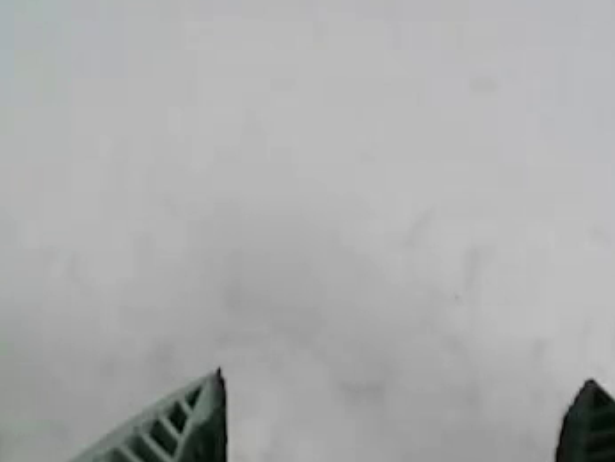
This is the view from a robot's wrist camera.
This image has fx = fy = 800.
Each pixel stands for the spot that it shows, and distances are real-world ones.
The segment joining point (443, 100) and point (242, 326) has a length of 10.9 cm.
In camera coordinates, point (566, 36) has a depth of 29.9 cm.
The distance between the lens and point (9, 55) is 27.9 cm.
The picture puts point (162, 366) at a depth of 22.5 cm.
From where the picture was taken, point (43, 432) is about 21.3 cm away.
